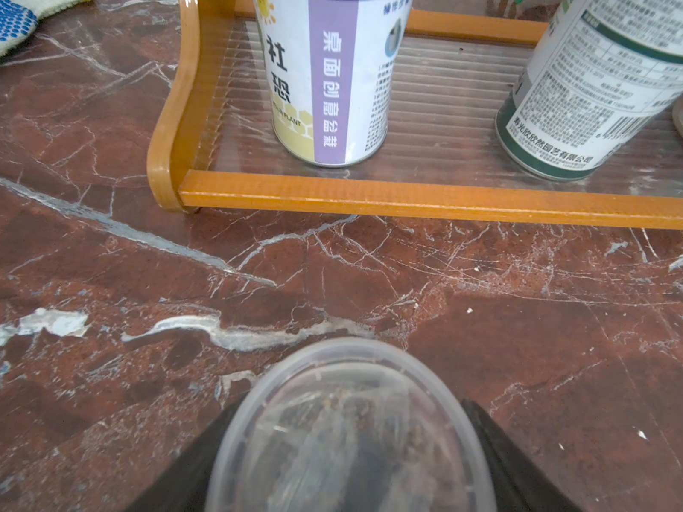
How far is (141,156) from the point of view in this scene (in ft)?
0.63

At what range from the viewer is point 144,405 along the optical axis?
135mm

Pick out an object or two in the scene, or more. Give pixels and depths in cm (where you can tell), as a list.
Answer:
- shelf (387, 201): 15.7 cm
- clear cup (351, 430)

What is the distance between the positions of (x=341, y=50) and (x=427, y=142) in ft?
0.36

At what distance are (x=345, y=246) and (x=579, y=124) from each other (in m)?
0.14

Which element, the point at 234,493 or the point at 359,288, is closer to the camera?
the point at 234,493

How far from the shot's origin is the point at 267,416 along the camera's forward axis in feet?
0.25

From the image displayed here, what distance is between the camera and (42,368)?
0.14 m

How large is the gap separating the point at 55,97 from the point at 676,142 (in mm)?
462

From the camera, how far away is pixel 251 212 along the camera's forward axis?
179 millimetres

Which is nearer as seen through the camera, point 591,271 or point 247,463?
point 247,463

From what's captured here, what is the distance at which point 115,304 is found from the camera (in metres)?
0.15

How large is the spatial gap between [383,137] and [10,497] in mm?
236

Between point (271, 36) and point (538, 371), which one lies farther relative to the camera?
point (538, 371)

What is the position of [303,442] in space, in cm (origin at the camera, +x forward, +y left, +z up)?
(7.6, 1.0, -4.6)

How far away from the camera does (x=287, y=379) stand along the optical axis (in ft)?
0.26

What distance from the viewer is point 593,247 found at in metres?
0.18

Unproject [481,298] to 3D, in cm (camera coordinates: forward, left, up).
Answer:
(16.3, -8.1, -2.3)
